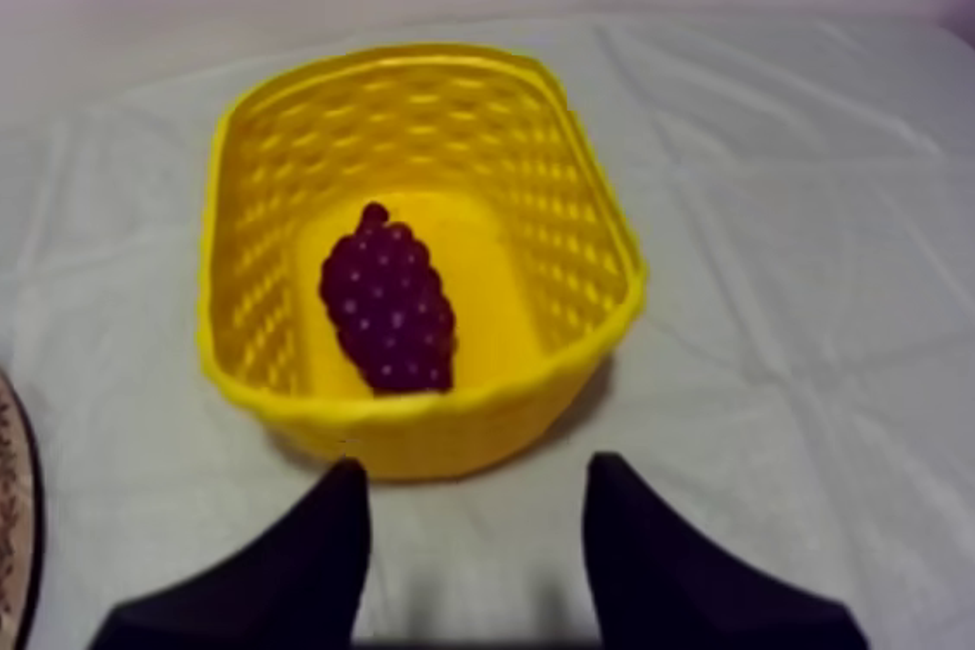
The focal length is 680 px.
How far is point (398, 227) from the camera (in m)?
0.34
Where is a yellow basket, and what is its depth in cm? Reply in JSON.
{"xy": [429, 130], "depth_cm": 39.0}
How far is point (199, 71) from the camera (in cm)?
49.6
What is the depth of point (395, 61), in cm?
35.0
